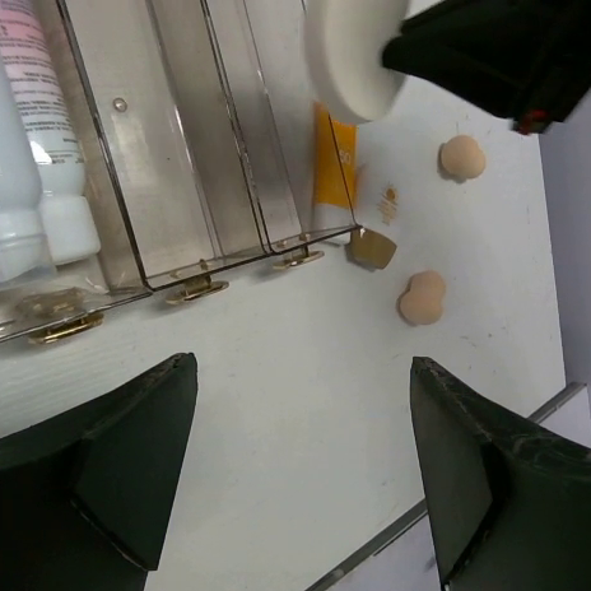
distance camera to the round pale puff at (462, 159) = 19.8 inches
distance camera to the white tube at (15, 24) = 9.2 inches
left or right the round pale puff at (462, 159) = right
